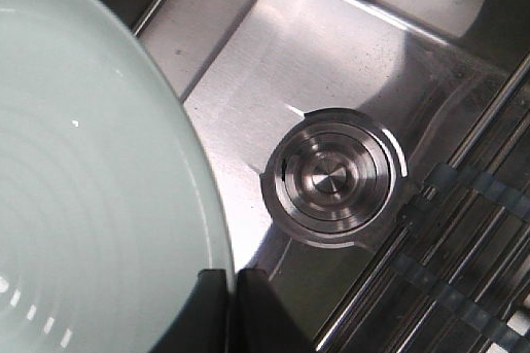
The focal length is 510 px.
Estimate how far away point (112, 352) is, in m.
0.141
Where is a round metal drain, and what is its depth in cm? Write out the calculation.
Pixel: (329, 177)
Edges: (286, 231), (374, 121)
Size in pixels = √((374 − 286)² + (231 − 121)²) = 141 px
Actual size ≈ 13.6 cm
Distance from the camera = focal length × actual size ÷ size in pixels = 510 × 13.6 ÷ 141 = 49.2 cm
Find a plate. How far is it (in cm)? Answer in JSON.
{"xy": [64, 215], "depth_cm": 15.1}
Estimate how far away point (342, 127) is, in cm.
50.0
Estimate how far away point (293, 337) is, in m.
0.088
